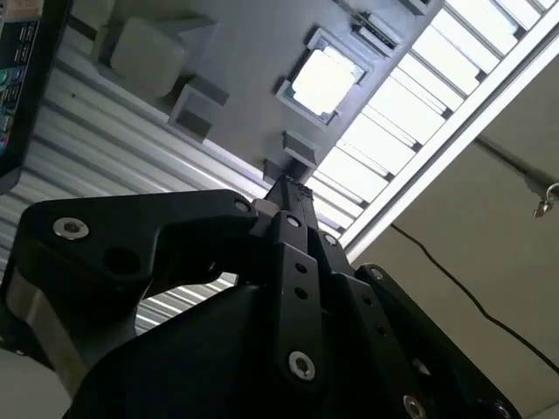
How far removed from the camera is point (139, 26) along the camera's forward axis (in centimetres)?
15.6

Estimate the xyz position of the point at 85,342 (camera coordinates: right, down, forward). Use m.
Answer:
(-0.036, 0.025, 0.063)

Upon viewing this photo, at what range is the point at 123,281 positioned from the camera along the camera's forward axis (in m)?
0.065

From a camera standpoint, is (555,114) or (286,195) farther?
(555,114)

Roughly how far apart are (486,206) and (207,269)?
67.1cm

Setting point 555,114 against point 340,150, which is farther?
point 555,114

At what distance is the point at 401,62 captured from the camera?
0.299 meters

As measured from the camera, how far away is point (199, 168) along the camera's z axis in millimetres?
352

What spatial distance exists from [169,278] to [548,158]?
674 millimetres

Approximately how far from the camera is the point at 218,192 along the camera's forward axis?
0.110 m

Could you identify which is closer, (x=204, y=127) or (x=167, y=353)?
(x=167, y=353)

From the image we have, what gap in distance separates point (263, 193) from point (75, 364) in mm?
308

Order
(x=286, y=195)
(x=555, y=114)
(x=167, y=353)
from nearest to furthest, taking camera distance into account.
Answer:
(x=167, y=353) < (x=286, y=195) < (x=555, y=114)

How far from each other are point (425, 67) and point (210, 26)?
0.187 m

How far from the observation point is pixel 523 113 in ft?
1.798

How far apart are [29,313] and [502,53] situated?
368 mm

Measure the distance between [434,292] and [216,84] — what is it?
0.710m

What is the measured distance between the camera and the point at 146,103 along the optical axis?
31.6 cm

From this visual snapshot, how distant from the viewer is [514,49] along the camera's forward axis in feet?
0.960

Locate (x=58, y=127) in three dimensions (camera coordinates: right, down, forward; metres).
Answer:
(-0.210, -0.078, 0.327)

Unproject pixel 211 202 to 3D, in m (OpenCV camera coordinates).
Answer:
(-0.020, -0.002, 0.103)

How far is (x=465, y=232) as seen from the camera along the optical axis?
2.209 ft

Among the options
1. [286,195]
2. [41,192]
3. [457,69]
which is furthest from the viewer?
[41,192]
